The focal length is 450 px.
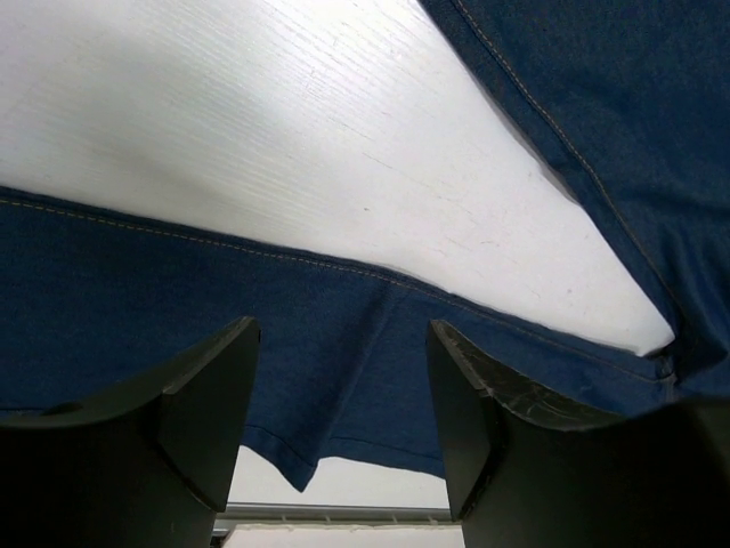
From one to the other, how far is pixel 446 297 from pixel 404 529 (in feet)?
1.121

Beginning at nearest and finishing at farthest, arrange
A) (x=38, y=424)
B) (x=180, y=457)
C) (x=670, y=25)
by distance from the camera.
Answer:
(x=38, y=424) → (x=180, y=457) → (x=670, y=25)

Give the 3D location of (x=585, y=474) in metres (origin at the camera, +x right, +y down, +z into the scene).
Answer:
(0.026, 0.022, 0.051)

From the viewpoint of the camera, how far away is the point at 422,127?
257mm

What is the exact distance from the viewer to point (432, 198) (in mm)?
286

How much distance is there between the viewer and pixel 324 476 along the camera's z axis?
16.59 inches

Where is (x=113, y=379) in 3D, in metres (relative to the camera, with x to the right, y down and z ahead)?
(-0.156, 0.065, 0.286)

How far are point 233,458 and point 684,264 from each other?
0.433 m

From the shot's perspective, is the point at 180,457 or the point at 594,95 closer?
the point at 180,457

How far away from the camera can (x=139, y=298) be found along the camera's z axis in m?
0.261

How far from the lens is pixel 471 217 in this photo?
0.304 metres

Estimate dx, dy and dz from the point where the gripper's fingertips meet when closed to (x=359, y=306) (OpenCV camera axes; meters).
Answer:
(0.008, 0.003, 0.163)

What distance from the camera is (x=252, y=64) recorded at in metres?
0.212

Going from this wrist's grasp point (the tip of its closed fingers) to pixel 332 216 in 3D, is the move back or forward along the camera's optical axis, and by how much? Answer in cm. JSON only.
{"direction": "forward", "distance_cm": 12.2}

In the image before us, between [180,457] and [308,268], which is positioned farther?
[308,268]

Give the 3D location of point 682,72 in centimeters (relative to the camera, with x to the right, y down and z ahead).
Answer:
(21.1, -13.3, 28.6)

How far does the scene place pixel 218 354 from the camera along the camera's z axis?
110 mm

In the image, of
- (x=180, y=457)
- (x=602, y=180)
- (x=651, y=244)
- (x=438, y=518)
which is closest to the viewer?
(x=180, y=457)

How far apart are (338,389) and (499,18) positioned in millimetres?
270

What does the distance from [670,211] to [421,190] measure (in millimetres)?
221

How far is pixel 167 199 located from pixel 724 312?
532 millimetres

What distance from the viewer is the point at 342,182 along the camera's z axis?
0.855 ft

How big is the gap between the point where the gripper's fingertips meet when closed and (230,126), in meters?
0.133

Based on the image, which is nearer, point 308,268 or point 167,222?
point 167,222

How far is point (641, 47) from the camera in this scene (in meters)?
0.268

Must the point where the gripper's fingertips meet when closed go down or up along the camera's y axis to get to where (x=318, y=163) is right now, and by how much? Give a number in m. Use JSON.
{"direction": "up", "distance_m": 0.081}

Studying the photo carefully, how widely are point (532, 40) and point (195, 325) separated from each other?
25.8 centimetres
